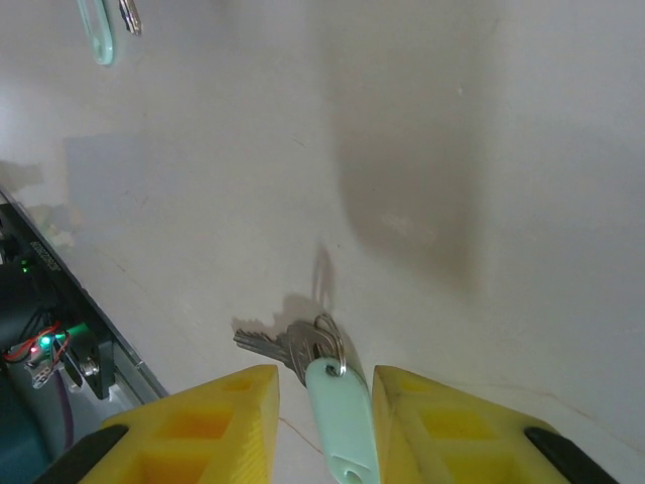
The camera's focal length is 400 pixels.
### Estimate the distance between the camera and the table at pixel (454,151). Answer in a sentence.
The distance between the camera and the table at pixel (454,151) comes out to 80 mm.

### Estimate the distance between the camera and the spot at (278,456). Answer in a sentence.
The distance between the camera and the spot at (278,456) comes out to 158 mm.

### Estimate the distance between the camera and the rail at pixel (87,312). Answer in a sentence.
The distance between the camera and the rail at pixel (87,312) comes out to 271 mm.

### Estimate the distance between the camera and the spot at (482,84). Answer in a sentence.
The distance between the camera and the spot at (482,84) comes out to 73 mm.

### Estimate the distance between the camera and the keys at pixel (293,348). Answer in a sentence.
The distance between the camera and the keys at pixel (293,348) comes out to 129 mm.

### Estimate the distance between the camera and the spot at (354,19). Answer in a sentence.
The distance between the camera and the spot at (354,19) comes out to 86 mm.

